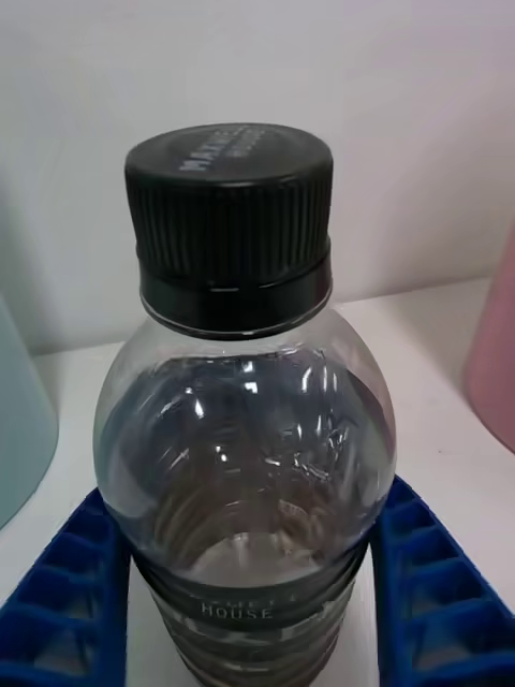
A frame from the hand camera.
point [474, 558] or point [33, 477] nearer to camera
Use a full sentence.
For point [474, 558] versus point [33, 477], closer to the camera is point [474, 558].
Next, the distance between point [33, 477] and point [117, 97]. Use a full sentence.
As the crow flies, point [33, 477] to point [117, 97] is 21.6 centimetres.
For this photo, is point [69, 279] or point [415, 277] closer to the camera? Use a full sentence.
Of point [69, 279] and point [415, 277], the one in front from the camera's view is point [69, 279].
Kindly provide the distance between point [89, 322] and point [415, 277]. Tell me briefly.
Straight-line distance, point [89, 322] to point [415, 277]: 27.3 centimetres.
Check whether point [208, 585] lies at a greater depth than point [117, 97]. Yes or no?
No
